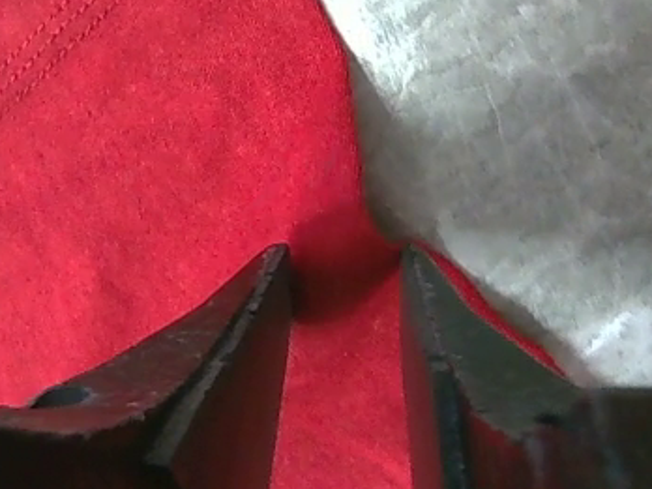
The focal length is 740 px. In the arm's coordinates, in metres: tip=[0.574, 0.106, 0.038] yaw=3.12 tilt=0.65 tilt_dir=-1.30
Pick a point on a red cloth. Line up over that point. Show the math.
Red cloth: at (115, 115)
Where the gripper would land: (359, 240)
Gap right in the image ≈ -0.058 m
Gap up in the image ≈ 0.026 m
Image right, in the arm's axes = (cos(yaw), sin(yaw)) = (cos(3.12), sin(3.12)) = (-1.000, 0.022)
Image up, in the arm's axes = (-sin(yaw), cos(yaw)) = (-0.022, -1.000)
Move = gap right × image right + gap up × image up = -0.058 × (-1.000, 0.022) + 0.026 × (-0.022, -1.000) = (0.057, -0.027) m
New position = tip + move = (0.574, 0.106) + (0.057, -0.027) = (0.631, 0.079) m
Length of the move = √(0.057² + (-0.027)²) = 0.063 m
Lined up before moving (within 0.02 m)? 0.063 ≥ 0.02, so no
